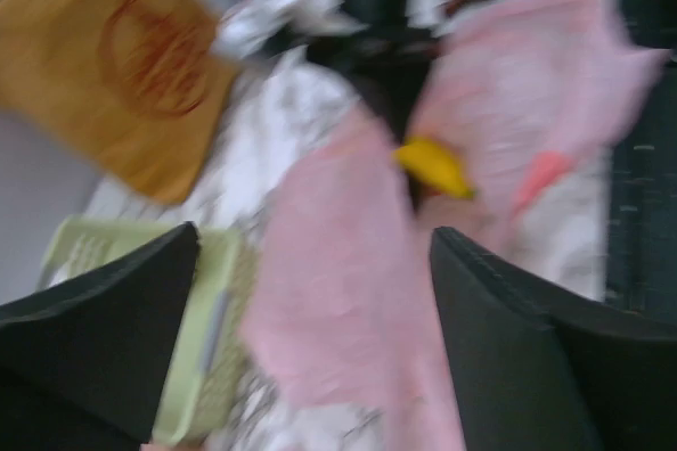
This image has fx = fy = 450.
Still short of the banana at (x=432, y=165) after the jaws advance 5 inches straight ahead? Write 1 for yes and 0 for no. 1
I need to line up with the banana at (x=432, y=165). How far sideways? right 4.2 inches
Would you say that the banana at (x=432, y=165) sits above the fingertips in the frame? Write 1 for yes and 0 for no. 1
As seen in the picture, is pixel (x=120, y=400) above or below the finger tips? below
